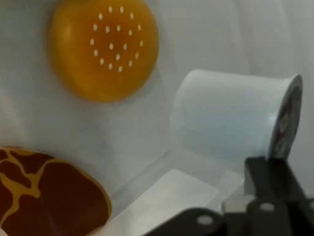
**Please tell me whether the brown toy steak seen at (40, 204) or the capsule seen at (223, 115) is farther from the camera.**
The brown toy steak.

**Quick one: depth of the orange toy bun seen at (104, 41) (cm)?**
25.6 centimetres.

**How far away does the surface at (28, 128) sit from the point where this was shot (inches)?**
10.1 inches.

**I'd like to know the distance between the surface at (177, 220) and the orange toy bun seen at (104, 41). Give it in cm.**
15.8 centimetres.

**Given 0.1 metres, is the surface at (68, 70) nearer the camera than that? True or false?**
False.

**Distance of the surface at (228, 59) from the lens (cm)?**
35.4 centimetres.

